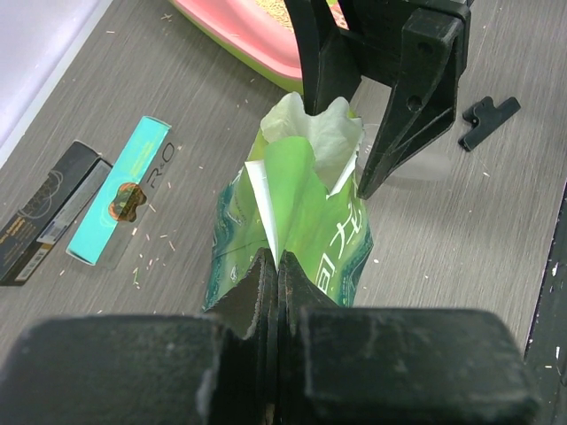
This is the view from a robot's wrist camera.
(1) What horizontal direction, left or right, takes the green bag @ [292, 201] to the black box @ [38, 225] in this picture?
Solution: left
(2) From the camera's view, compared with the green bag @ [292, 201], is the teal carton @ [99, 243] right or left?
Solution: left
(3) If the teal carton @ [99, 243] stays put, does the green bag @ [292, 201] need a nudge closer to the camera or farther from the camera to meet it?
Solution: farther
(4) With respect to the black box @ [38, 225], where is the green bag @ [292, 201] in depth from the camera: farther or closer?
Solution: closer
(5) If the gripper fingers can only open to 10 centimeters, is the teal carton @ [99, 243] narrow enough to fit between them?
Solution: Yes
